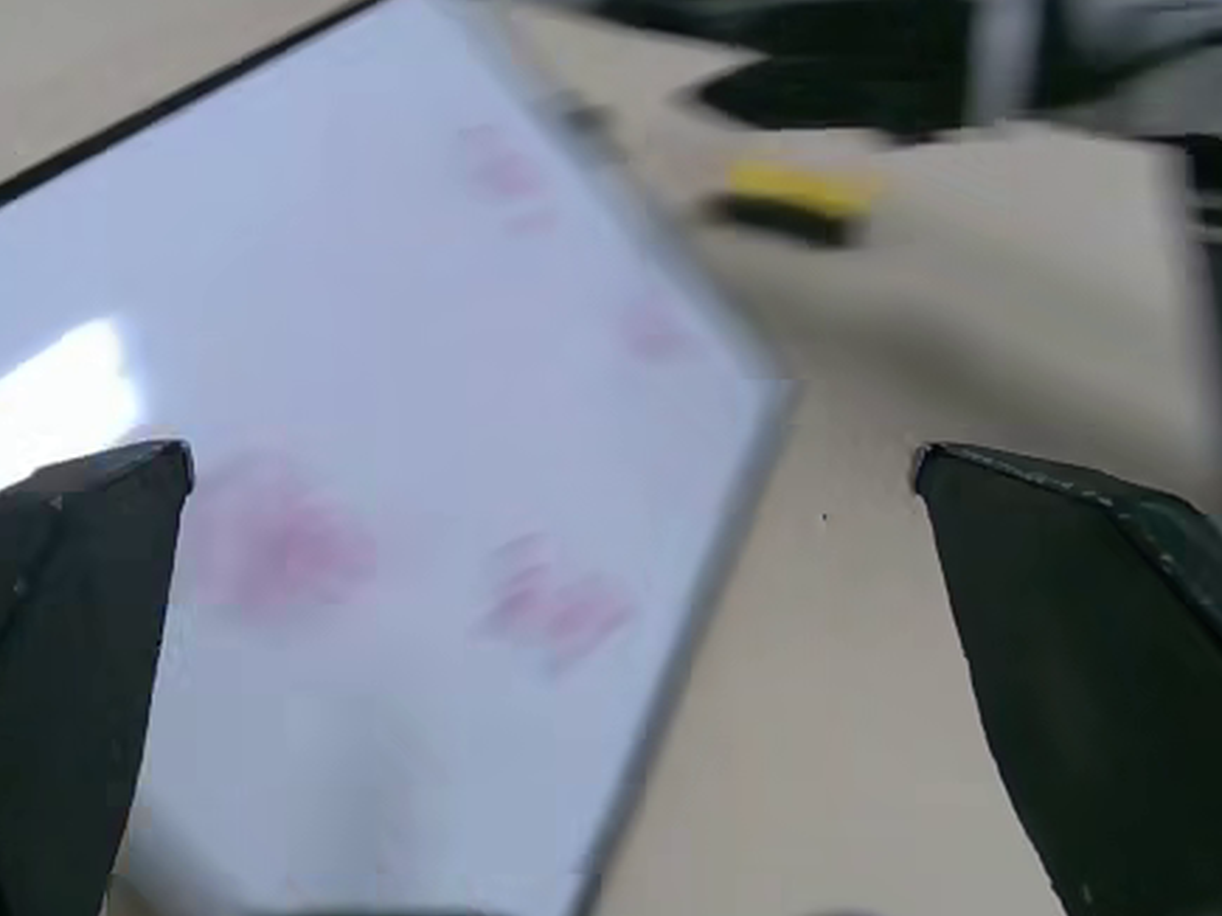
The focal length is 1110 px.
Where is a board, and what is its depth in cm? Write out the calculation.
Pixel: (273, 467)
Endpoints: (27, 180), (614, 834)
Size in the image = sqrt((614 - 27)**2 + (834 - 180)**2) = 879 px
Real size ~ 16.8 cm
Depth = focal length * real size / size in the image = 1110 * 16.8 / 879 = 21.2 cm
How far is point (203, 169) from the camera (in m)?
0.227
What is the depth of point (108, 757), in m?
0.082
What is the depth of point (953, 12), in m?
0.345
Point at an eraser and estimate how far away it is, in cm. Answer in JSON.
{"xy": [790, 189], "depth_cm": 49.9}
